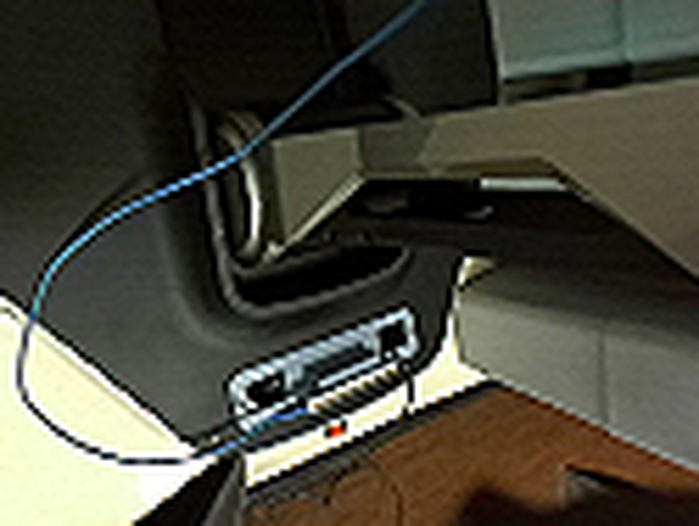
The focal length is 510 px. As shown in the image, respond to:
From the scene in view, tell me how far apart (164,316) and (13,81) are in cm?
20.3

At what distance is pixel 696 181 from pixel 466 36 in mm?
511

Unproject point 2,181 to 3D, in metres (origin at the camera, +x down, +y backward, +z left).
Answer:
(-0.058, -0.346, 0.246)

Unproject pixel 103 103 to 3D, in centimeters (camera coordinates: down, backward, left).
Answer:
(-12.2, -37.7, 18.8)

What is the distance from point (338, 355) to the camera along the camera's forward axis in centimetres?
51.2

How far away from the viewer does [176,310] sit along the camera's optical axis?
16.13 inches

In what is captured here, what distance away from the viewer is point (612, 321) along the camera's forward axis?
85.7 cm

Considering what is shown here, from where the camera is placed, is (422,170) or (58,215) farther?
(58,215)

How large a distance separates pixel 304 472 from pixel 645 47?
85.5 cm

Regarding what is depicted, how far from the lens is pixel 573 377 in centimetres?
92.2

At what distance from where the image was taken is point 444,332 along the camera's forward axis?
1.991ft

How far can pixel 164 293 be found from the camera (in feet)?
1.327

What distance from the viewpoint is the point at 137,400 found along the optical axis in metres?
0.396

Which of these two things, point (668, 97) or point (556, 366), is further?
point (556, 366)

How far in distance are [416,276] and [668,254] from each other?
1.304 feet

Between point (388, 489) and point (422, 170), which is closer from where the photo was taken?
point (422, 170)

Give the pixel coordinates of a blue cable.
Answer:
(41, 293)

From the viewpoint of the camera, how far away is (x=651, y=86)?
6.72 inches
